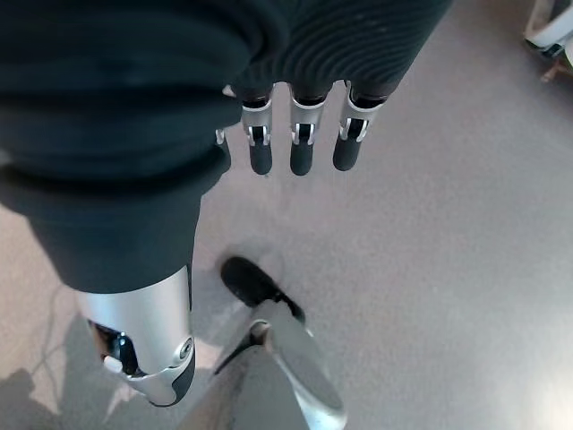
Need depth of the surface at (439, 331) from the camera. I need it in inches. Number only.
22.3
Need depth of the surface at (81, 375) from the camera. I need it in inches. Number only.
20.7
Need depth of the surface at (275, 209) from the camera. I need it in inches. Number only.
23.0
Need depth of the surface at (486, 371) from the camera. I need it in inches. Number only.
22.1
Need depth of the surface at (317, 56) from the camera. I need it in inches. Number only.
3.4
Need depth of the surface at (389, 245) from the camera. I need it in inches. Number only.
23.2
